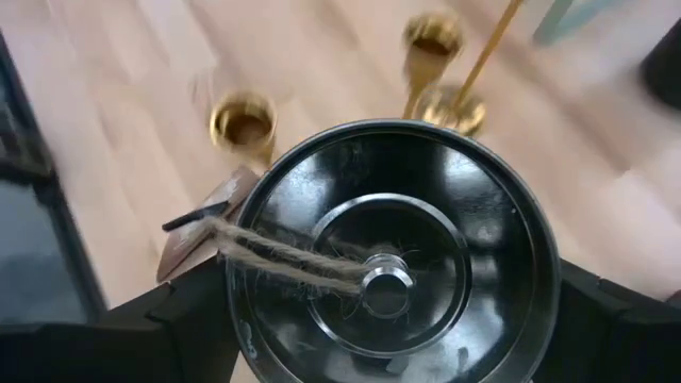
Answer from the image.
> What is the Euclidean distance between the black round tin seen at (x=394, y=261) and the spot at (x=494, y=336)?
30mm
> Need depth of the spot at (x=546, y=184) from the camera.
317mm
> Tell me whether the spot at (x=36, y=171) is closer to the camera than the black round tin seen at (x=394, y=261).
No
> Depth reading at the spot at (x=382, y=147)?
86mm
